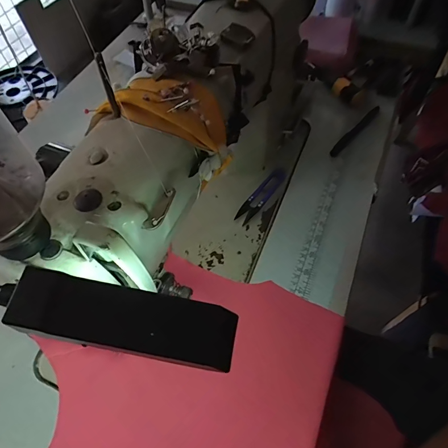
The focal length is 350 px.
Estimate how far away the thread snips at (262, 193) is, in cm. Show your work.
Edges: (280, 168), (235, 220)
Real size ≈ 9.5 cm
Apparent size = √((280 − 235)² + (220 − 168)²) = 69 px
Depth = focal length × real size / apparent size = 350 × 9.5 / 69 = 48.2 cm
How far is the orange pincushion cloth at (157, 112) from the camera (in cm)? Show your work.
Edges: (95, 110), (230, 160)
Real size ≈ 11.5 cm
Apparent size = √((230 − 95)² + (160 − 110)²) = 144 px
Depth = focal length × real size / apparent size = 350 × 11.5 / 144 = 28.0 cm
